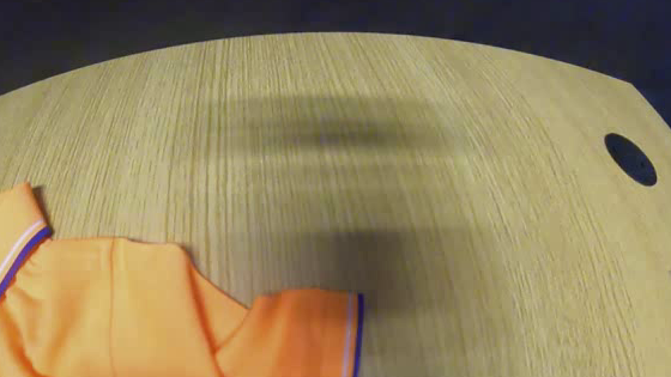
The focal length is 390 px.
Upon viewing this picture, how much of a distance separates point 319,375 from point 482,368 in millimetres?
72

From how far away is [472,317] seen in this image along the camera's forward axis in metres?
0.155

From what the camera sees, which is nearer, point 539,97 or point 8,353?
point 8,353

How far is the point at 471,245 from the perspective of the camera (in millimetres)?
180

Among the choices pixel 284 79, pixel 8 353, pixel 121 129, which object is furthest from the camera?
pixel 284 79

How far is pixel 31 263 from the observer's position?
150 millimetres

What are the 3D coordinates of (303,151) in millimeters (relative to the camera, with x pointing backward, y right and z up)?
(-211, -17, 23)

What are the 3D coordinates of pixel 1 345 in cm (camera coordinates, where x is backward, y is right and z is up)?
(-11.9, -16.2, -7.3)

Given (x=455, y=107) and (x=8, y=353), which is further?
(x=455, y=107)

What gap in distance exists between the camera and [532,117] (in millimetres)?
258

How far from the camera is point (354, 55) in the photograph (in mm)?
282

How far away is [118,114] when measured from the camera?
0.228 m

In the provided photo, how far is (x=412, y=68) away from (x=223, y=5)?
148mm

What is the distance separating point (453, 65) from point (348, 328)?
0.248m

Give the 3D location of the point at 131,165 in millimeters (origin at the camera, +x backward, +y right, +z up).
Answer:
(-198, -113, 21)

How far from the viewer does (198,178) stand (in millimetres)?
194

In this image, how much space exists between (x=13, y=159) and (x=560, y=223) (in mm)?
351

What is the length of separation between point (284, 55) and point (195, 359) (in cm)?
24.2

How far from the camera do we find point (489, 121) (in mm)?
246

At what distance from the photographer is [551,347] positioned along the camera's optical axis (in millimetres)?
149

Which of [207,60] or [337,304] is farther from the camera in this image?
[207,60]

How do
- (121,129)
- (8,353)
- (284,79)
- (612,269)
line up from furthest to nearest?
(284,79) > (121,129) > (612,269) > (8,353)

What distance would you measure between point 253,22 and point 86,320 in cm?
26.5
